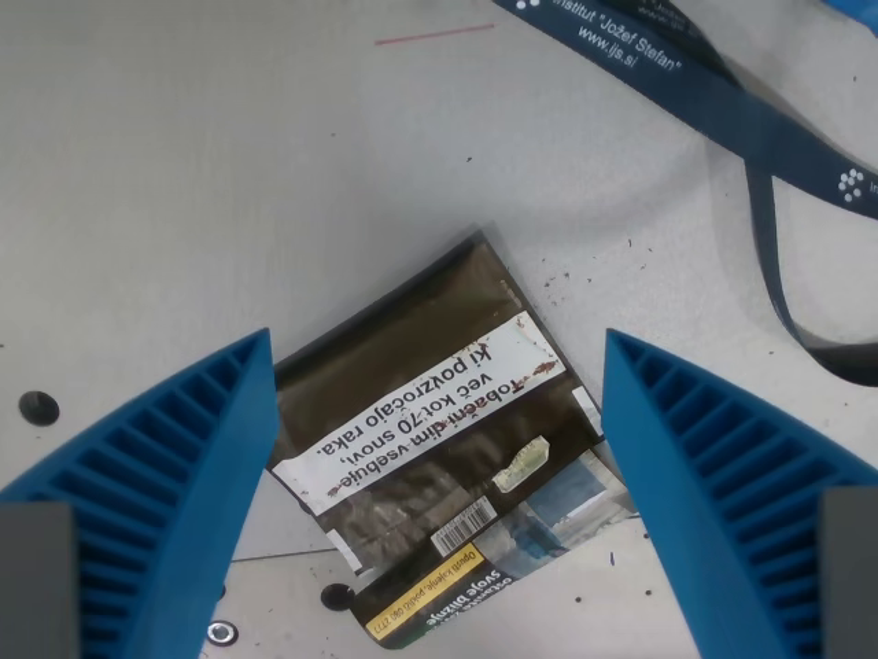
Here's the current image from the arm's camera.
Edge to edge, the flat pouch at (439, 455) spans 143 millimeters.
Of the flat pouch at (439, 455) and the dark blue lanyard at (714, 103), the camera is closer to the dark blue lanyard.
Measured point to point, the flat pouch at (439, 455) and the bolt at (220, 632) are 165 millimeters apart.
